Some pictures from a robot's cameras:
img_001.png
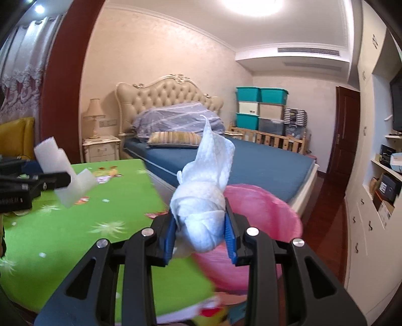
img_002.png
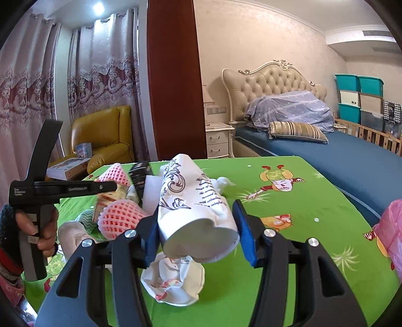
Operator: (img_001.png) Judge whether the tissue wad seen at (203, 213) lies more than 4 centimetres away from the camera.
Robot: yes
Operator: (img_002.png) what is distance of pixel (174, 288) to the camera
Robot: approximately 11.5 centimetres
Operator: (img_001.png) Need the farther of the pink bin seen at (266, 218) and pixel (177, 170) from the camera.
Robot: pixel (177, 170)
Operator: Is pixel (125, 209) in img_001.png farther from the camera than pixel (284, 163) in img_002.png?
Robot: no
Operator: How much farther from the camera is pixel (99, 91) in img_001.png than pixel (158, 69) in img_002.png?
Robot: 91.5 centimetres
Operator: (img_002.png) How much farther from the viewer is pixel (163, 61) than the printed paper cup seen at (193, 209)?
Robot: approximately 56.3 centimetres
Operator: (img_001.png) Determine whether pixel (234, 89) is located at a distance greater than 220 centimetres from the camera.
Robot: yes
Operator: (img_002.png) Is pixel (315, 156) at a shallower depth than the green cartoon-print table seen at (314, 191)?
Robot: no
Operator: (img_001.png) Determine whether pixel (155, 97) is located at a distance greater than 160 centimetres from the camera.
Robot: yes
